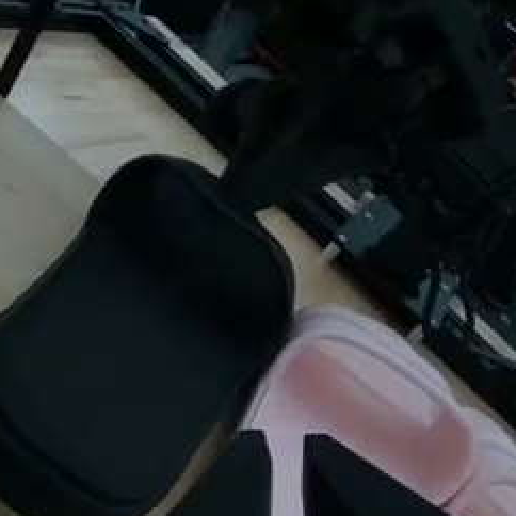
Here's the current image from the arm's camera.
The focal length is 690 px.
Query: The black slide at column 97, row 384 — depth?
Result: 8.9in.
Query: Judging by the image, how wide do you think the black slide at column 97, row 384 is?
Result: 3.2in.
